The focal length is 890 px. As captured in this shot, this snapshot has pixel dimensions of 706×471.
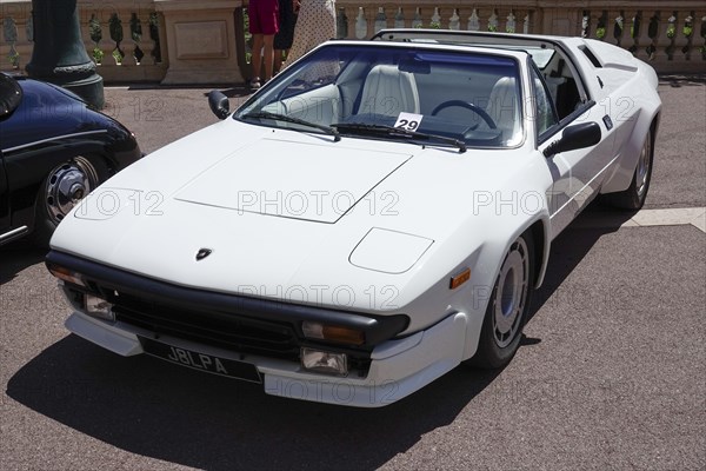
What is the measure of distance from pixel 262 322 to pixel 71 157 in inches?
105

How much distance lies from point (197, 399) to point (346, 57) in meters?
2.31

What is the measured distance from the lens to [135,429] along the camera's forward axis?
3.67 metres

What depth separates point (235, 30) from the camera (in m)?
11.7

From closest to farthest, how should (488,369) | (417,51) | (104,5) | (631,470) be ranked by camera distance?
(631,470)
(488,369)
(417,51)
(104,5)

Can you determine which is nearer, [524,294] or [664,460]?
[664,460]

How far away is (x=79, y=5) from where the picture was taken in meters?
11.7

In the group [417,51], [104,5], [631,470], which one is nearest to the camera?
[631,470]

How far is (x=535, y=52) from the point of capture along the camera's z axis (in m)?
6.00

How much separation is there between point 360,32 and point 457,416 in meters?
9.50

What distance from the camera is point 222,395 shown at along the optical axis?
395 centimetres

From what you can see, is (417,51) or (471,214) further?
(417,51)

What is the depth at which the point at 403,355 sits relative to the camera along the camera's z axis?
3.42 meters

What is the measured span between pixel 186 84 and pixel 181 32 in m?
0.66

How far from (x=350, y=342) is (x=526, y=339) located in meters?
1.47

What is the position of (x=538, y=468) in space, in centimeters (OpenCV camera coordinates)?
(71, 89, 342)

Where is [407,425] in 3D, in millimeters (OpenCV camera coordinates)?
(229, 796, 3734)

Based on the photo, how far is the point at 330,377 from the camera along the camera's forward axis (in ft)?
11.3

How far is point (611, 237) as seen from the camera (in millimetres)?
6078

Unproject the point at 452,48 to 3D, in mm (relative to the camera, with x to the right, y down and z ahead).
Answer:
(554, -1038, 4965)

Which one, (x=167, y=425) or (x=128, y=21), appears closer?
(x=167, y=425)

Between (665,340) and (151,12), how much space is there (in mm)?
9111

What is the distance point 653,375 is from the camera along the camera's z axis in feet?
13.7
